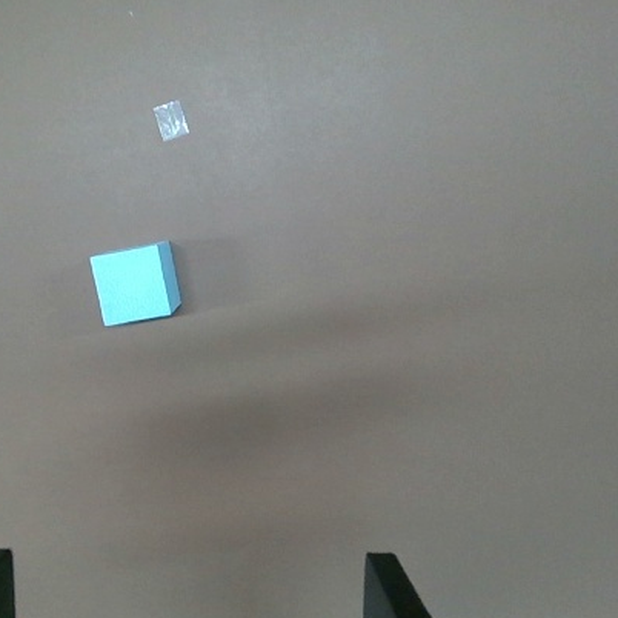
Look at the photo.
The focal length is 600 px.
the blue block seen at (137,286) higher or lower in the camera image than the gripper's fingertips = higher
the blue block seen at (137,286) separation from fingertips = 354 millimetres
